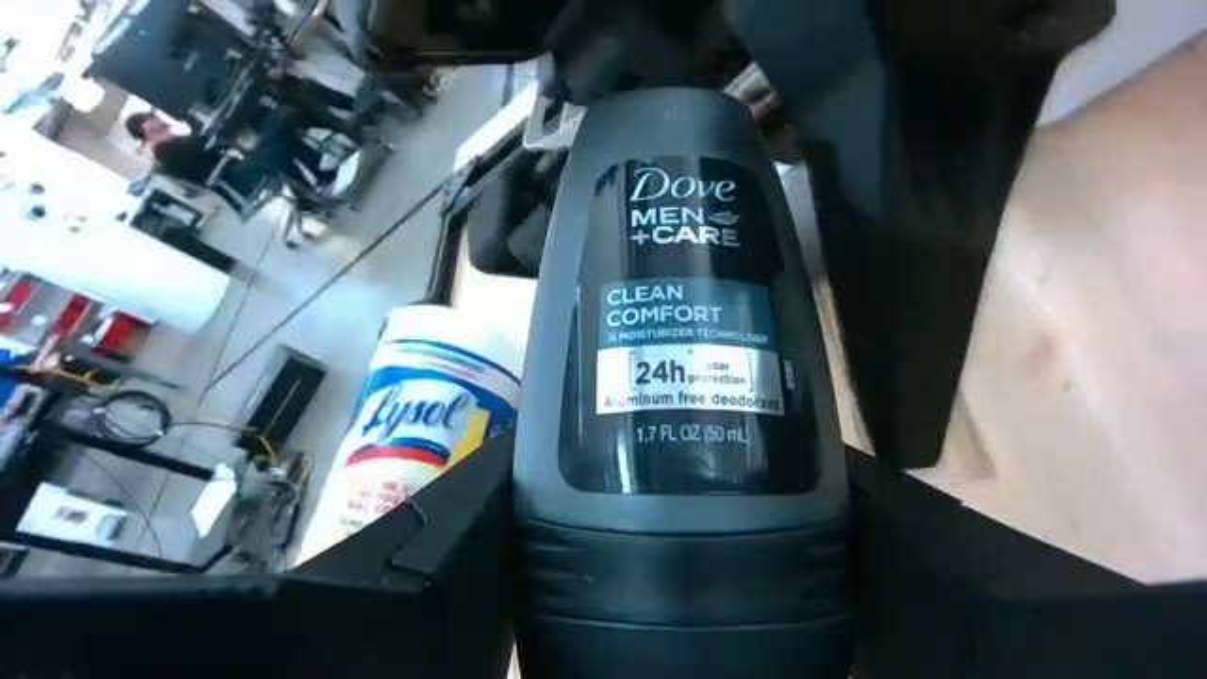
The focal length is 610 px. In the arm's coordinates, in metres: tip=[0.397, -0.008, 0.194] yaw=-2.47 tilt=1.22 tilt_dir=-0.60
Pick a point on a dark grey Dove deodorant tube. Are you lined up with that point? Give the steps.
Dark grey Dove deodorant tube: pixel (674, 321)
Spot straight below the gripper: (665, 451)
Offset right in the picture ≈ 0.022 m
Offset up in the picture ≈ -0.005 m, ignoring height (the point only appears above the landing spot because of the viewpoint)
Picture right, in the arm's axes = (cos(yaw), sin(yaw)) = (cos(-2.47), sin(-2.47)) = (-0.783, -0.622)
Picture up, in the arm's axes = (-sin(yaw), cos(yaw)) = (0.622, -0.783)
Move = offset right × picture right + offset up × picture up = 0.022 × (-0.783, -0.622) + (-0.005) × (0.622, -0.783) = (-0.020, -0.010) m
Goal = tip + move = (0.397, -0.008) + (-0.020, -0.010) = (0.377, -0.018) m
Distance to move = √((-0.020)² + (-0.010)²) = 0.022 m
Lined up (within 0.02 m)? 0.022 ≥ 0.02, so no
